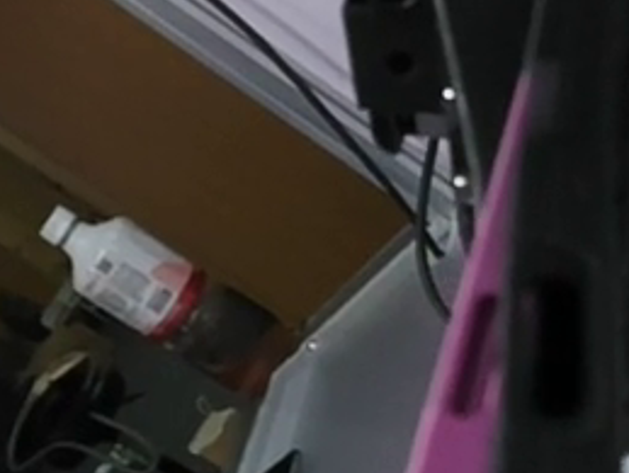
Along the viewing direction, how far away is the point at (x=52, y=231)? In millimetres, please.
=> Roughly 1024 mm from the viewpoint.
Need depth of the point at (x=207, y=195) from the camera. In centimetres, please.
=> 175.8 cm from the camera.
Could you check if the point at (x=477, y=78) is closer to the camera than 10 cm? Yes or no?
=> no
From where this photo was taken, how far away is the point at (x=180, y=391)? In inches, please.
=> Its depth is about 147.2 in.
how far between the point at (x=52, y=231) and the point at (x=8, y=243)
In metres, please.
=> About 4.576 m.
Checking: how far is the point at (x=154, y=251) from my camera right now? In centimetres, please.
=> Depth: 102.7 cm.
